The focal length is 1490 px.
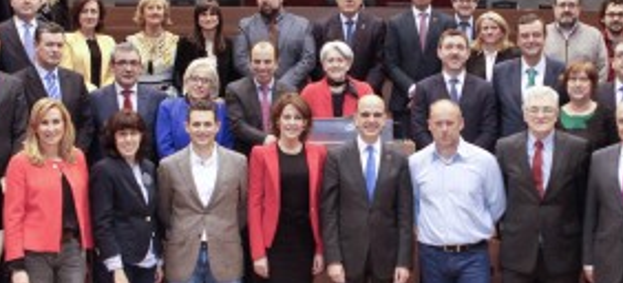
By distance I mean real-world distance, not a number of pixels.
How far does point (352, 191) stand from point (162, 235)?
859mm

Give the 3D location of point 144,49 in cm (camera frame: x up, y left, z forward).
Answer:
(47, 85, 762)

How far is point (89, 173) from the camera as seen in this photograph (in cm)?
643

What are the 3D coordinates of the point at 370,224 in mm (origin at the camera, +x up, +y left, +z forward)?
(-369, -261, 6641)

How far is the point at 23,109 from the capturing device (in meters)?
6.69

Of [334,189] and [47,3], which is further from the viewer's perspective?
[47,3]

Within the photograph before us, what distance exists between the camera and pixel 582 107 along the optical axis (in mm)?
6788

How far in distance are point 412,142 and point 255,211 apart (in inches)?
37.0

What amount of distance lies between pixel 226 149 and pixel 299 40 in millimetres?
1507

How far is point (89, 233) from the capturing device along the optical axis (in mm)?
6342

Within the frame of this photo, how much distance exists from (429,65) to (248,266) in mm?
1726

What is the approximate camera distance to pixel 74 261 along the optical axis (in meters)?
6.24

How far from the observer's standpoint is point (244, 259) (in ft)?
22.5

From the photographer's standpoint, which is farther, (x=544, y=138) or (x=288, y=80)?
(x=288, y=80)

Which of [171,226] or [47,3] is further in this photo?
[47,3]

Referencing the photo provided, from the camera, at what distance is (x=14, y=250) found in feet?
19.6

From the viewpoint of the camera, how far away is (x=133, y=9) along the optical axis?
1022cm

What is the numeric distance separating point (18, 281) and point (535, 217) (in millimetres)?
2223

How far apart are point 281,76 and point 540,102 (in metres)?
1.95

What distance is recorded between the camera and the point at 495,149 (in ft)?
21.9

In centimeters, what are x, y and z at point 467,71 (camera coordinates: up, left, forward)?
(35, -78, 745)
